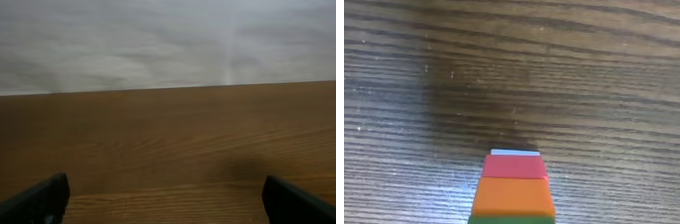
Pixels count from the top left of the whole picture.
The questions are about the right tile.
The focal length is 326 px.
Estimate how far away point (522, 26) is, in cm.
15.6
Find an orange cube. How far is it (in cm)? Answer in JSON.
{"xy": [514, 197], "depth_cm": 10.5}
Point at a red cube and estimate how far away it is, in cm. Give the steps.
Pixel: (514, 166)
Endpoints: (484, 165), (545, 168)
Size in the image = √((545 − 484)² + (168 − 165)²) = 61 px
True size ≈ 2.5 cm
Depth = focal length × true size ÷ size in the image = 326 × 2.5 ÷ 61 = 13.4 cm
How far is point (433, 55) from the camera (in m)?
0.16
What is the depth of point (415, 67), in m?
0.16
